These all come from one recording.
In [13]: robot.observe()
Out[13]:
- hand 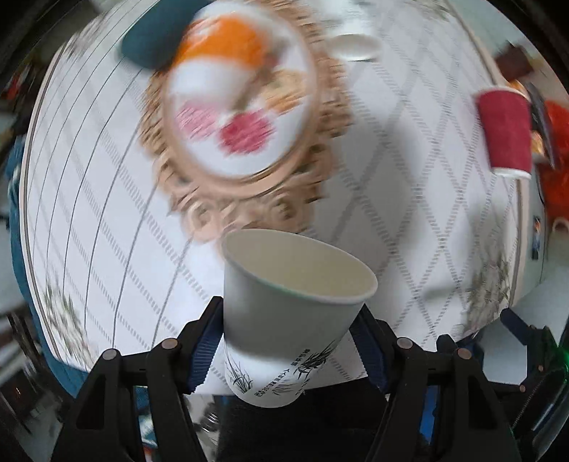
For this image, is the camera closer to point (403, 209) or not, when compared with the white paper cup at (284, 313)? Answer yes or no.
No.
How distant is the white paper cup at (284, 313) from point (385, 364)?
Roughly 4.3 centimetres.
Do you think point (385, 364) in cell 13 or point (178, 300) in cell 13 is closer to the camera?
Point (385, 364) in cell 13.
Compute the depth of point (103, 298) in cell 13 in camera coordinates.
Roughly 17.8 centimetres.
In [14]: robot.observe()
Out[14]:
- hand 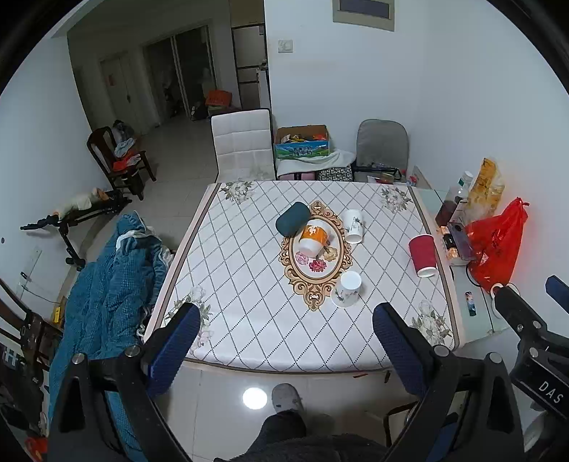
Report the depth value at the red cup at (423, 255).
Roughly 54.9 centimetres.
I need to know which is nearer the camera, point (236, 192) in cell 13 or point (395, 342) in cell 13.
Point (395, 342) in cell 13.
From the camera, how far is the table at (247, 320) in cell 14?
Roughly 51.6 centimetres.
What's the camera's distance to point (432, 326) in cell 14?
Roughly 45.8 centimetres.
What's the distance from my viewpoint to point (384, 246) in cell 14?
Roughly 65.1 centimetres.
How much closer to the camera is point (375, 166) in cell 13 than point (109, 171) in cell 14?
170.9 centimetres.
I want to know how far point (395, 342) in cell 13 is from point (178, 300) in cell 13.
Roughly 18.9 centimetres.
